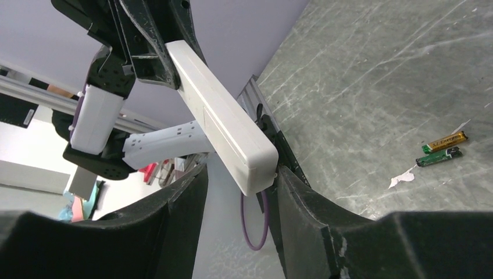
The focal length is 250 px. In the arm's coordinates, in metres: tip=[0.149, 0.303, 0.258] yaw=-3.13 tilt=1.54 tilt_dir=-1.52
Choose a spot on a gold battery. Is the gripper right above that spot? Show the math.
Gold battery: pixel (457, 138)
Going straight down, the gripper lands at: (241, 169)
Gap right in the image ≈ 0.062 m
Gap up in the image ≈ 0.088 m
Image right, in the arm's axes = (cos(yaw), sin(yaw)) = (cos(-3.13), sin(-3.13)) = (-1.000, -0.012)
Image up, in the arm's axes = (-sin(yaw), cos(yaw)) = (0.012, -1.000)
Move = gap right × image right + gap up × image up = 0.062 × (-1.000, -0.012) + 0.088 × (0.012, -1.000) = (-0.061, -0.089) m
New position = tip + move = (0.149, 0.303) + (-0.061, -0.089) = (0.088, 0.214) m
Length of the move = √((-0.061)² + (-0.089)²) = 0.108 m
Lined up (within 0.02 m)? 0.108 ≥ 0.02, so no
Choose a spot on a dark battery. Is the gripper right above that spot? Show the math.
Dark battery: pixel (450, 153)
Going straight down, the gripper lands at: (241, 169)
Gap right in the image ≈ 0.050 m
Gap up in the image ≈ 0.075 m
Image right, in the arm's axes = (cos(yaw), sin(yaw)) = (cos(-3.13), sin(-3.13)) = (-1.000, -0.012)
Image up, in the arm's axes = (-sin(yaw), cos(yaw)) = (0.012, -1.000)
Move = gap right × image right + gap up × image up = 0.050 × (-1.000, -0.012) + 0.075 × (0.012, -1.000) = (-0.049, -0.076) m
New position = tip + move = (0.149, 0.303) + (-0.049, -0.076) = (0.100, 0.227) m
Length of the move = √((-0.049)² + (-0.076)²) = 0.090 m
Lined up (within 0.02 m)? 0.090 ≥ 0.02, so no
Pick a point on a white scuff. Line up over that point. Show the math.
White scuff: pixel (406, 177)
Going straight down, the gripper lands at: (241, 169)
Gap right in the image ≈ -0.005 m, after correcting for the viewing angle (in raw pixels, the point is right of the landing spot)
Gap up in the image ≈ 0.072 m, after correcting for the viewing angle (in raw pixels, the point is below the landing spot)
Image right, in the arm's axes = (cos(yaw), sin(yaw)) = (cos(-3.13), sin(-3.13)) = (-1.000, -0.012)
Image up, in the arm's axes = (-sin(yaw), cos(yaw)) = (0.012, -1.000)
Move = gap right × image right + gap up × image up = -0.005 × (-1.000, -0.012) + 0.072 × (0.012, -1.000) = (0.006, -0.072) m
New position = tip + move = (0.149, 0.303) + (0.006, -0.072) = (0.155, 0.231) m
Length of the move = √(0.006² + (-0.072)²) = 0.072 m
Lined up already (within 0.02 m)? 0.072 ≥ 0.02, so no
